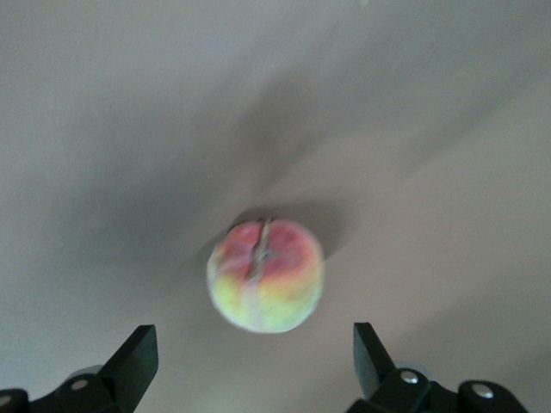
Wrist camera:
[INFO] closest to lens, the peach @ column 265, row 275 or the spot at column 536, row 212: The peach @ column 265, row 275
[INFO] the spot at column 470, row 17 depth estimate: 20.0 centimetres
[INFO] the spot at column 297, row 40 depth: 19.8 centimetres
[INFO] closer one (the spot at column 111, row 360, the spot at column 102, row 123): The spot at column 111, row 360
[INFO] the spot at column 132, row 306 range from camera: 28.7 centimetres
